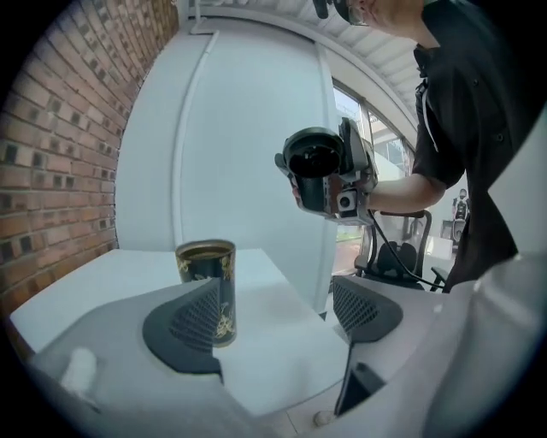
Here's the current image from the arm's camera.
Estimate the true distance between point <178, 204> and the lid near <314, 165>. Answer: Somewhere around 65.2 centimeters.
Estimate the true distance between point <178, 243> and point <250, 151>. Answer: Somewhere around 60.8 centimeters.
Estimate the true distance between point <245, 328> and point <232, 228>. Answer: Somewhere around 50.7 centimeters.
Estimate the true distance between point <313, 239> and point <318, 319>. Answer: Somewhere around 62.4 centimeters.
